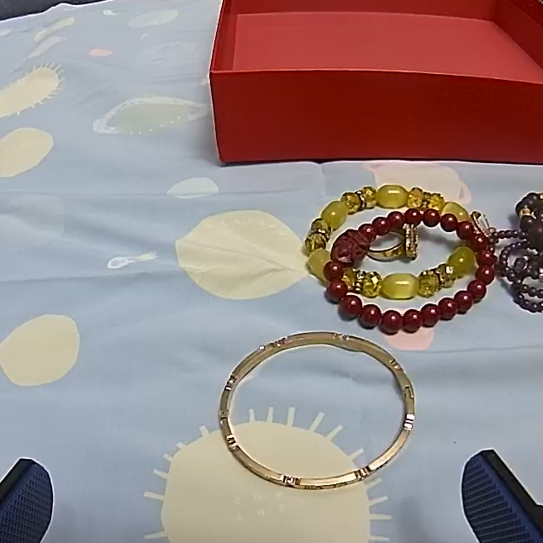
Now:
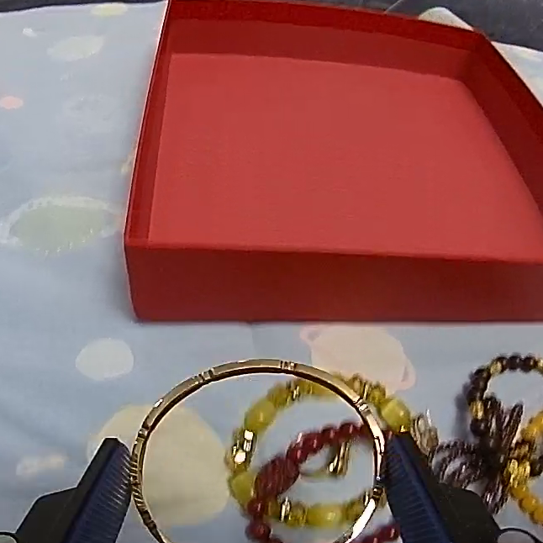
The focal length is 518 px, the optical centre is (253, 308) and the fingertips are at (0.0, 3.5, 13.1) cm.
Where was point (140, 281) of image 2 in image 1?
[224, 115]
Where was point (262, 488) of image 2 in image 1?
[337, 254]
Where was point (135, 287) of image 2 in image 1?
[220, 126]
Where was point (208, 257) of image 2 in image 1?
[279, 85]
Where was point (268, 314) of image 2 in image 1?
[335, 153]
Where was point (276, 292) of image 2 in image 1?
[342, 131]
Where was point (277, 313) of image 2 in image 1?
[343, 152]
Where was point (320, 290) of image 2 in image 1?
[382, 128]
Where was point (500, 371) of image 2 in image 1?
out of view
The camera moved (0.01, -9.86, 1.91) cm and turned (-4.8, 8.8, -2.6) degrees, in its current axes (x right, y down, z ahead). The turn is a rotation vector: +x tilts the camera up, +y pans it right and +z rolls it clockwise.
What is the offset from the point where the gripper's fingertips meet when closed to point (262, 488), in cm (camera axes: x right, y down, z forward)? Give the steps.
Match in image 1: (337, 254)
Lens distortion: small
With the camera's turn undone = (337, 254) rotated by (4.8, -8.8, 2.6) degrees = (261, 213)
Shift in y = 213 - 488 = -275 px
Pixels from centre = 213 - 308 = -95 px
Depth = (focal length * move down - pixels from centre * move ahead) / shift = (518 * (-9.86) - (-95) * 1.91) / (-275) = (-5107.48 - (-181.45)) / (-275) = -4926.03 / (-275) = 17.9 cm
Right of the camera ≈ 0.3 cm
Down from the camera ≈ 6.5 cm
Offset = (right, down, depth) - fingertips = (0.3, 6.5, 17.9) - (0.0, 3.5, 13.1) = (0.3, 3.0, 4.8) cm
Would the fingertips close on that exact spot? no
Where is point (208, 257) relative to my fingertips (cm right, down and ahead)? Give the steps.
Match in image 1: (279, 85)
Lens distortion: too large to triangulate
Depth by eye ≈ 18.4 cm
Right of the camera = (x - centre x) * depth / focal length = (208 - 253) * 18.4 / 518 = -1.6 cm
Down from the camera = (y - centre y) * depth / focal length = (257 - 308) * 18.4 / 518 = -1.8 cm
Offset = (right, down, depth) - fingertips = (-1.6, -1.8, 18.4) - (0.0, 3.5, 13.1) = (-1.6, -5.3, 5.3) cm
Would the fingertips close on that exact spot? no
